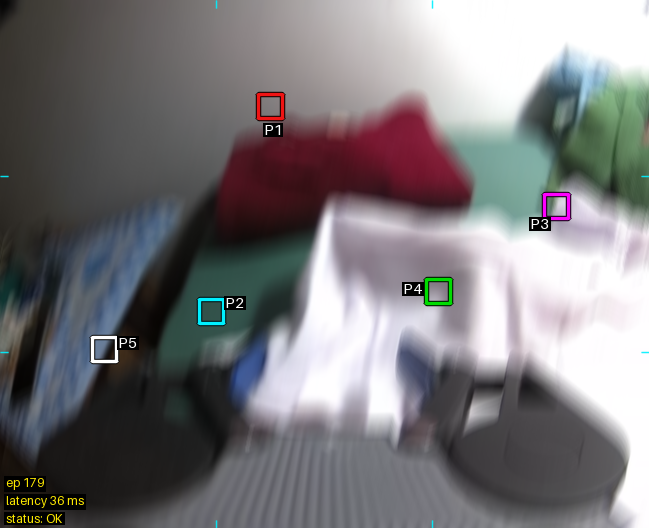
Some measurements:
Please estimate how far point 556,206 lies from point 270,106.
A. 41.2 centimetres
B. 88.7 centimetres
A
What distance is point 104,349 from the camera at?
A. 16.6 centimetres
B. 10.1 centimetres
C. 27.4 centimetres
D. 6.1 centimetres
C
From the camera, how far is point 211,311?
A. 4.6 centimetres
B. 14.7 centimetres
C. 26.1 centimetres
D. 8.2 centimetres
C
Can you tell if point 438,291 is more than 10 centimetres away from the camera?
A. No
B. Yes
B
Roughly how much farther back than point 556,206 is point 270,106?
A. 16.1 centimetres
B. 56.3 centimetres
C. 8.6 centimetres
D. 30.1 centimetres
A
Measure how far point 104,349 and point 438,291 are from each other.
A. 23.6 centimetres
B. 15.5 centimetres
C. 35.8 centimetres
C
